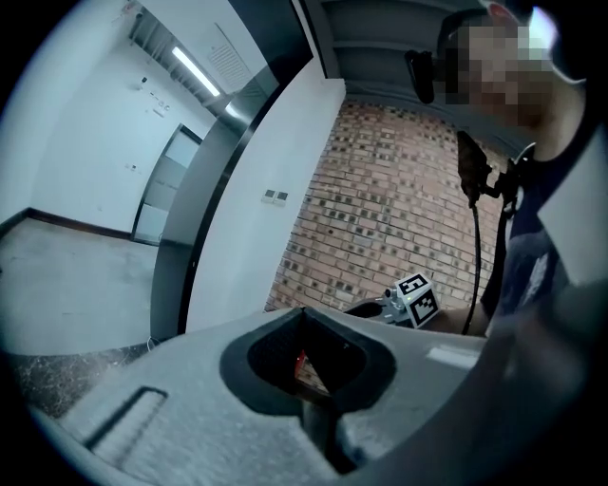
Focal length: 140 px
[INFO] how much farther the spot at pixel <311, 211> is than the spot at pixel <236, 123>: 14.1 in
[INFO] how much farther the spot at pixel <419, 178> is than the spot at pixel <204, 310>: 4.7 in
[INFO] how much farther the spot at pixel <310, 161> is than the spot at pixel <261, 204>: 5.9 in
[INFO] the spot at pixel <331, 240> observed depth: 36.4 in
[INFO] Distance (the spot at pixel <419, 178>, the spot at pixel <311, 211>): 32.1 in
